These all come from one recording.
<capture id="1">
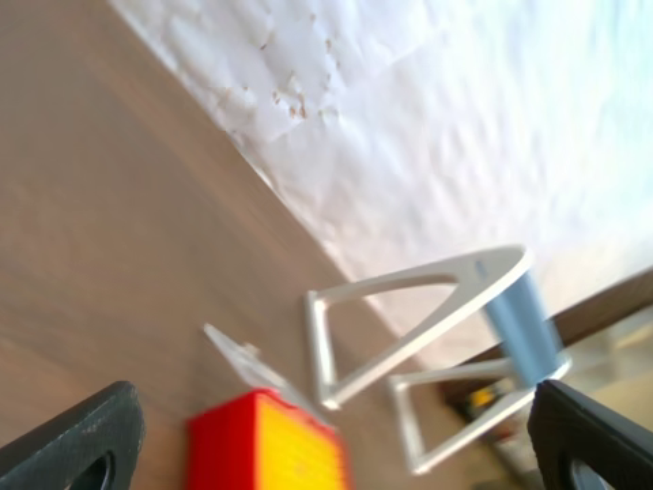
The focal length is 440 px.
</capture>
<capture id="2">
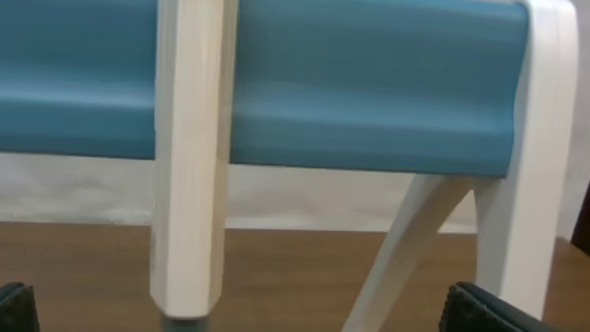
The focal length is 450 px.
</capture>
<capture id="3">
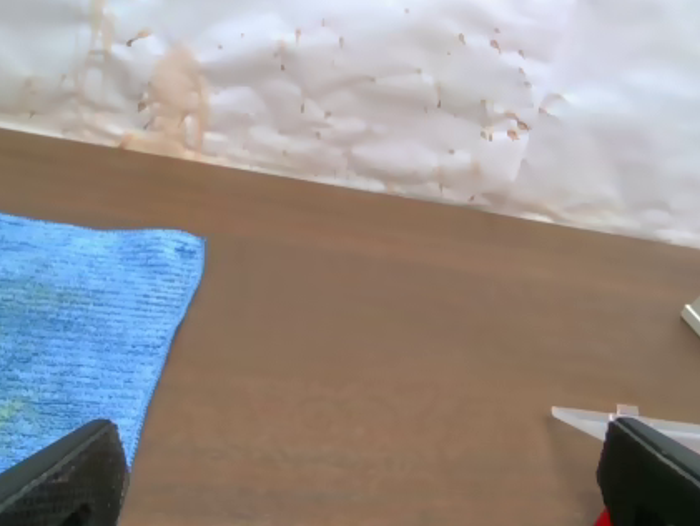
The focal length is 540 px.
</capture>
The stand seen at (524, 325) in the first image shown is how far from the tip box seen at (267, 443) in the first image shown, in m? Roughly 0.389 m
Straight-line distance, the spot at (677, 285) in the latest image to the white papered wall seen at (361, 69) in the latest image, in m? Roughly 0.418 m
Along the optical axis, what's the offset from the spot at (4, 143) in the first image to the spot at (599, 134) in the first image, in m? Roughly 0.462 m
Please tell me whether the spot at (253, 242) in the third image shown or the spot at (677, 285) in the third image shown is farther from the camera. The spot at (677, 285) in the third image shown
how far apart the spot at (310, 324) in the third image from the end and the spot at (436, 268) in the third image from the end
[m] Roughly 0.174 m
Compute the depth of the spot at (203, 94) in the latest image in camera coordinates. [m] Roughly 0.572 m
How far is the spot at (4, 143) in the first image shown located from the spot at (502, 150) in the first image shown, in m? Roughly 0.671 m
